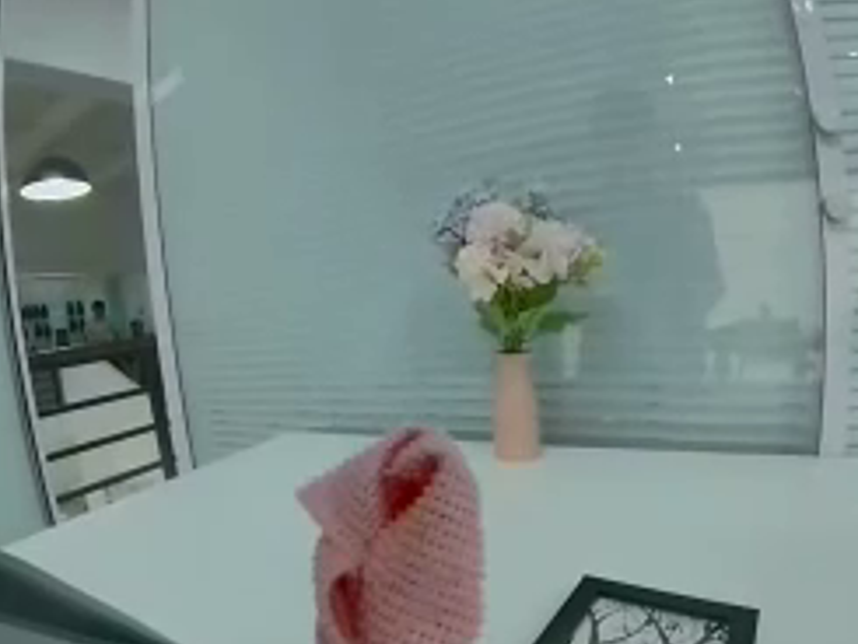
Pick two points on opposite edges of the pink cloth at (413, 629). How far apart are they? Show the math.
True span ≈ 3.4 cm
Edge pixels: (317, 640), (481, 622)
Span in the image = √((481 - 317)² + (640 - 622)²) = 165 px
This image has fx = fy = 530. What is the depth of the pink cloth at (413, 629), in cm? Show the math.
Distance from the camera = focal length × true span / span in the image = 530 × 3.4 / 165 = 10.9 cm
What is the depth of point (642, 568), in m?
0.35
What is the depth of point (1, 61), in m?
1.42
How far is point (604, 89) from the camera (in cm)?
55.5
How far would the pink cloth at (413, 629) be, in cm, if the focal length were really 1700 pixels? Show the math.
Distance from the camera = focal length × true span / span in the image = 1700 × 3.4 / 165 = 35.0 cm
